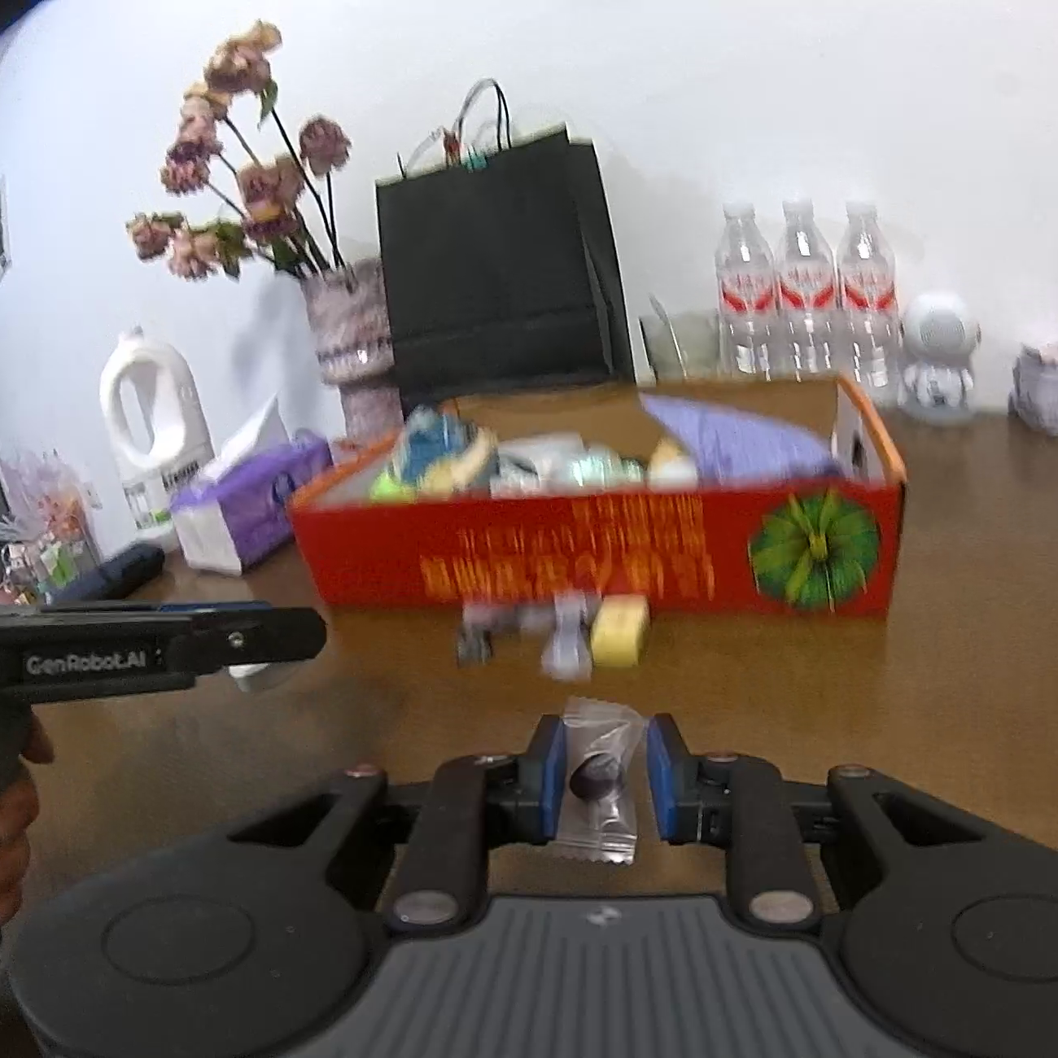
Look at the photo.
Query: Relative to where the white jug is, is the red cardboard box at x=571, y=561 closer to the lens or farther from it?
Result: Closer.
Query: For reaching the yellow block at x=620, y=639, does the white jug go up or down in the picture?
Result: Down.
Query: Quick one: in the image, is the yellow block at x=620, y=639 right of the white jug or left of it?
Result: Right.
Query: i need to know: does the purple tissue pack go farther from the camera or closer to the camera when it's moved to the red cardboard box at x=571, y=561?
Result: Closer.
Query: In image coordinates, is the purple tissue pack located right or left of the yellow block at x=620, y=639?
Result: Left.
